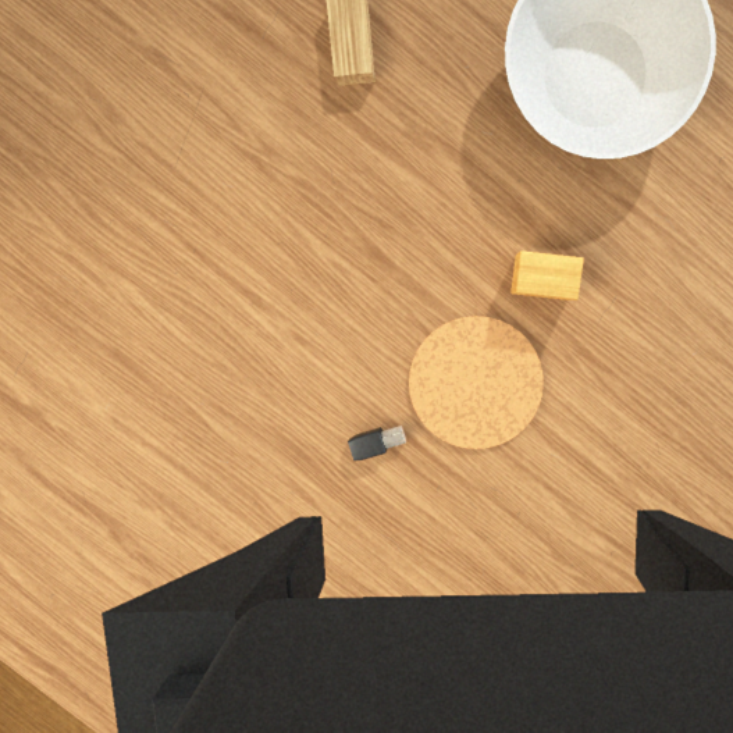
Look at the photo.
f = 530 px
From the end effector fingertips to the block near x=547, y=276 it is 238mm.
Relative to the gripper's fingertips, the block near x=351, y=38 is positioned 71mm left, 222mm up and 248mm forward.
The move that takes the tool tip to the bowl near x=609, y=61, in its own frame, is 101mm right, 210mm up and 255mm forward.
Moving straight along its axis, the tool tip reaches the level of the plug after 235mm.
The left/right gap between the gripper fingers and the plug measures 59mm left.
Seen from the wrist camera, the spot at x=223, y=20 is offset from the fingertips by 161mm left.
